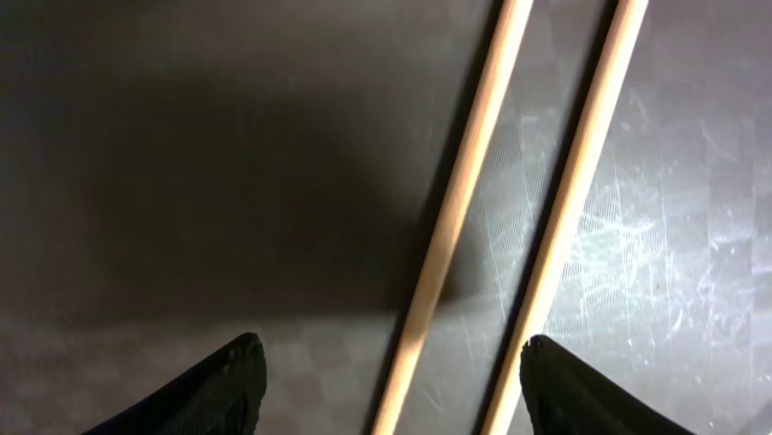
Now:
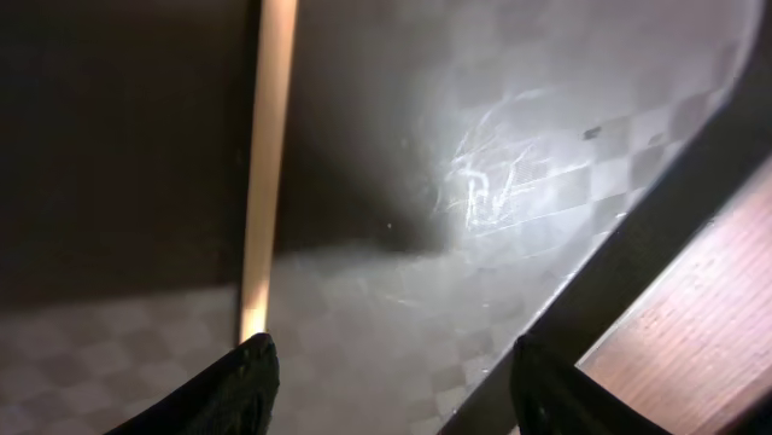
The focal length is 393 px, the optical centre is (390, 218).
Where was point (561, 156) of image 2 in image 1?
out of view
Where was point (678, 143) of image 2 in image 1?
out of view
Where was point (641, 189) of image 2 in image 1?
out of view
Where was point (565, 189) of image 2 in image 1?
out of view
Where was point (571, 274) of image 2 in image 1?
out of view
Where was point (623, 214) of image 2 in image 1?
out of view
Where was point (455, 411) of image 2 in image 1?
out of view
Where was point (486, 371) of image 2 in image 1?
out of view
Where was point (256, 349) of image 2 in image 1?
on the gripper
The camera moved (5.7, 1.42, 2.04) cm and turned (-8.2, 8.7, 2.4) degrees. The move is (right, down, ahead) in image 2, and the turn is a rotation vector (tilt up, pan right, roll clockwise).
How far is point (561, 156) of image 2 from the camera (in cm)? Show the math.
Same point in image 1: out of view, so can't triangulate
Estimated depth ≈ 11.4 cm
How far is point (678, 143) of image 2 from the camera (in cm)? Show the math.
Same point in image 1: out of view, so can't triangulate
Estimated depth ≈ 11.8 cm
